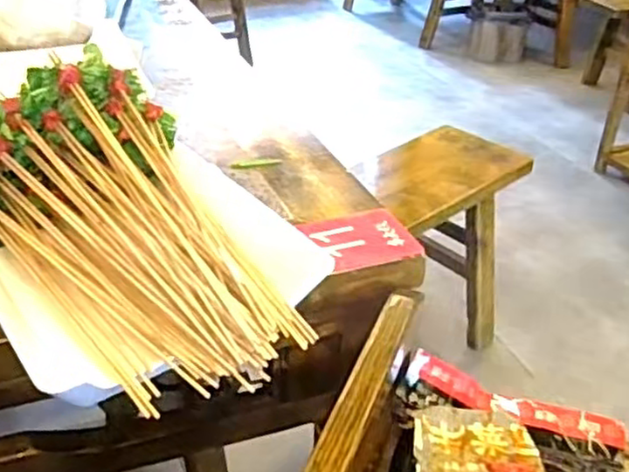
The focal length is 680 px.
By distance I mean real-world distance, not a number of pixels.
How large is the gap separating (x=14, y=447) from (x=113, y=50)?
0.574m

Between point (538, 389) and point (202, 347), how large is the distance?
1.173 metres

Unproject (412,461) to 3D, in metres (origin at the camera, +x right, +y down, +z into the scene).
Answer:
(0.075, 0.175, 0.567)

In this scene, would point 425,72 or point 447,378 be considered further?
point 425,72

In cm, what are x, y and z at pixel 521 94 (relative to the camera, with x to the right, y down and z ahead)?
(77.0, -53.5, 261.8)

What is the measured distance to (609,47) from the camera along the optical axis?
2.489 metres

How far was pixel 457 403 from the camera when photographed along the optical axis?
0.629m

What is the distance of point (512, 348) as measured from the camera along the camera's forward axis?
1572 millimetres

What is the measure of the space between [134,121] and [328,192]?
0.700ft

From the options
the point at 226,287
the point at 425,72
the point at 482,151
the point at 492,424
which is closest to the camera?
the point at 226,287

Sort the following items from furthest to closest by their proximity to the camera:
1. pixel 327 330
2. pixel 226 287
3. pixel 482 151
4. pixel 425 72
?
pixel 425 72, pixel 482 151, pixel 327 330, pixel 226 287

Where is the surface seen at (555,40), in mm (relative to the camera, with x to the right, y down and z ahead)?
(928, -765, 2711)

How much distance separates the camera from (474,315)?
4.961ft

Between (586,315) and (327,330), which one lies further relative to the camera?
(586,315)

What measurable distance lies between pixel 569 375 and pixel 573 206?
61.3 centimetres

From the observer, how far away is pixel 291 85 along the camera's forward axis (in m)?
2.662

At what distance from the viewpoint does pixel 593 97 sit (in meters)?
2.532

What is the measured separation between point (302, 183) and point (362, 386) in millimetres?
275

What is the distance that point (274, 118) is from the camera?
2179 mm

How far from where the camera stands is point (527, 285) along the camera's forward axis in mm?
1731

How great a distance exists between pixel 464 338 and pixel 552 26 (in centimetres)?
167.8

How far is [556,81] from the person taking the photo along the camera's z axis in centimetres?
271.6
